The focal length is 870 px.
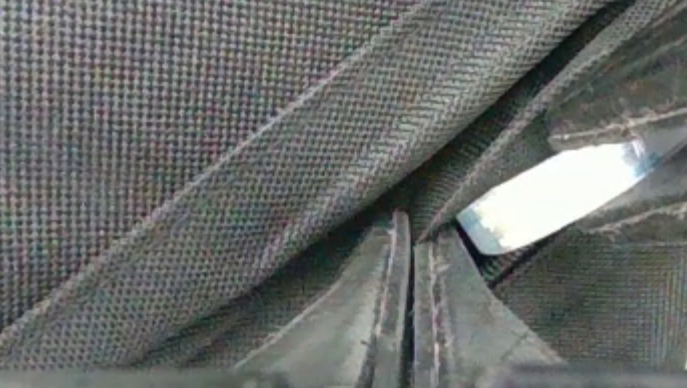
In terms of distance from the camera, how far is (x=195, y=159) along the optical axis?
133mm

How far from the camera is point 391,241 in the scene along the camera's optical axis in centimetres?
13.4

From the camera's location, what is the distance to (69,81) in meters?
0.122

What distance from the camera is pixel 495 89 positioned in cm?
13.9

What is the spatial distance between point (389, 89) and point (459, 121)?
0.044ft

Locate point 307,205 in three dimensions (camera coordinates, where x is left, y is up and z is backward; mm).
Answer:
(5, -2, -139)

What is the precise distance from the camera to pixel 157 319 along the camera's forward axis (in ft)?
0.453

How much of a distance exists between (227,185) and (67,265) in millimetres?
26

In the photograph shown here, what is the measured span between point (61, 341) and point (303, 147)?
4.6 centimetres

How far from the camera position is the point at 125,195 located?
131 mm

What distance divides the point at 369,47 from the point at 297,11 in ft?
0.040

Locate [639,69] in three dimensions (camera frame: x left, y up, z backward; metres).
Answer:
(-0.035, 0.015, -0.100)

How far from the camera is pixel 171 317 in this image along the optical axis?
139mm

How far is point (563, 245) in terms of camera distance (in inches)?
6.57

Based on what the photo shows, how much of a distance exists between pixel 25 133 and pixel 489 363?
0.073m

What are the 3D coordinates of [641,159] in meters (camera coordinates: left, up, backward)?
(-0.039, 0.005, -0.109)

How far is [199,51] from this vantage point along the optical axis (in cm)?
12.7
